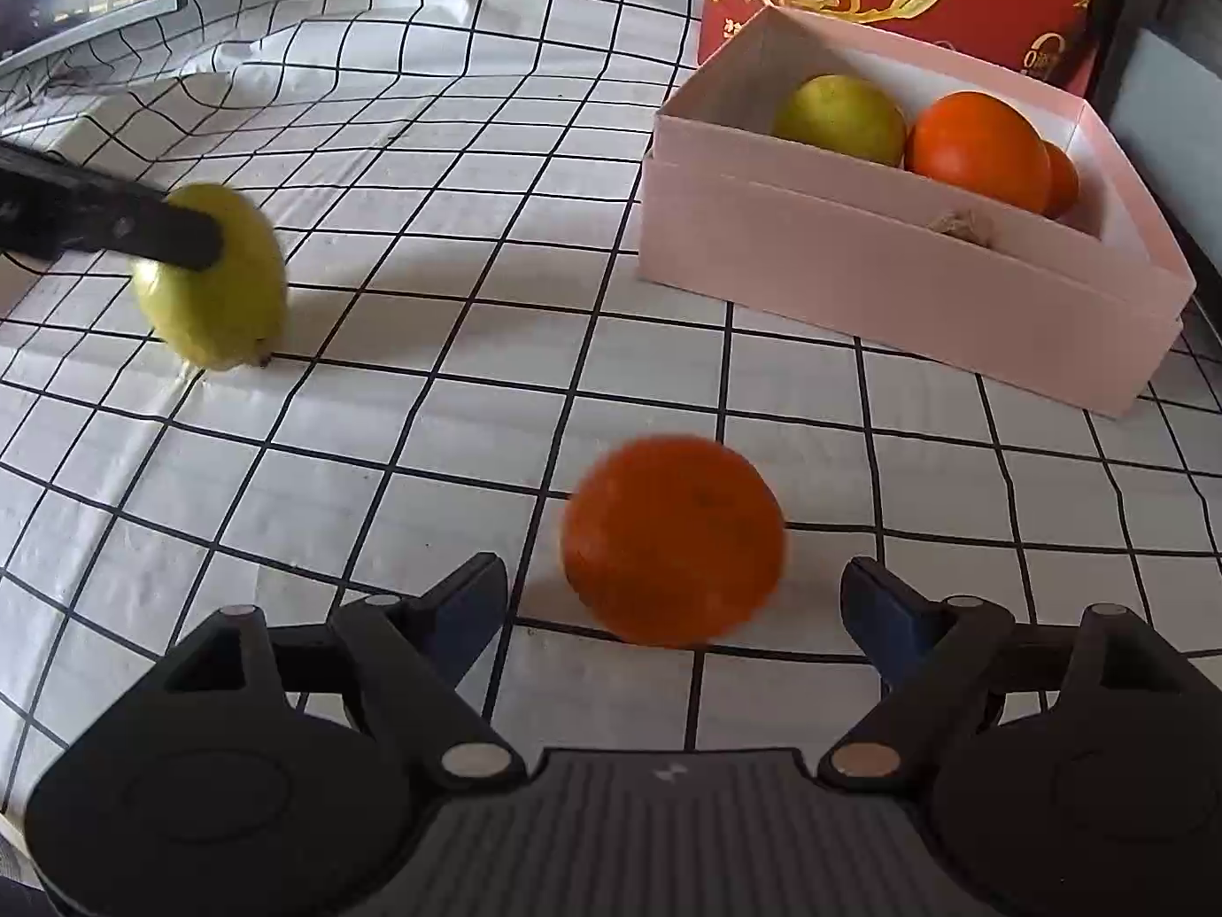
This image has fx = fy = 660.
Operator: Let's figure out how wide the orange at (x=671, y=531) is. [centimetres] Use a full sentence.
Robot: For the orange at (x=671, y=531), the width is 4.4 centimetres.
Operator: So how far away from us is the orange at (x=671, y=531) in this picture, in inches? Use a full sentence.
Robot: The z-distance from the camera to the orange at (x=671, y=531) is 4.9 inches.
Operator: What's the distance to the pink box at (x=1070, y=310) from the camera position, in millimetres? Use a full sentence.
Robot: The estimated depth of the pink box at (x=1070, y=310) from the camera is 195 millimetres.
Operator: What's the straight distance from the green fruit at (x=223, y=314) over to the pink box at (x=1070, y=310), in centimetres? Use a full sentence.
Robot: The actual distance between the green fruit at (x=223, y=314) and the pink box at (x=1070, y=310) is close to 28.2 centimetres.
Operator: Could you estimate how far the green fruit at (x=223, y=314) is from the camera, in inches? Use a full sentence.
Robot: Seen from the camera, the green fruit at (x=223, y=314) lies at a depth of 7.0 inches.
